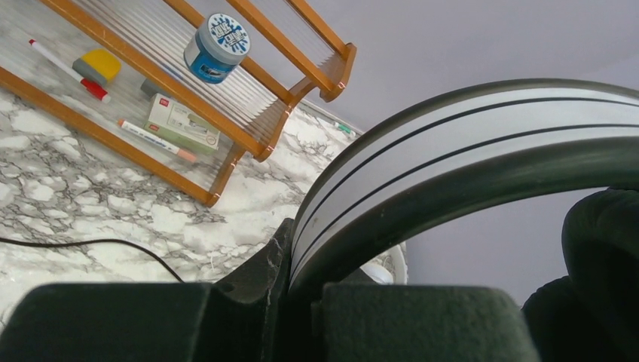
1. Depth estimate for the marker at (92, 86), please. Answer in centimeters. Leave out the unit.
46.5
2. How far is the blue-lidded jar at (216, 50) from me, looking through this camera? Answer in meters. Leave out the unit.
0.402
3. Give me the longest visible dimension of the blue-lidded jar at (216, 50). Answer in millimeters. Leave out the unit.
89
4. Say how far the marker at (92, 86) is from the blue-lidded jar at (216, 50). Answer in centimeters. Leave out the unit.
21.2
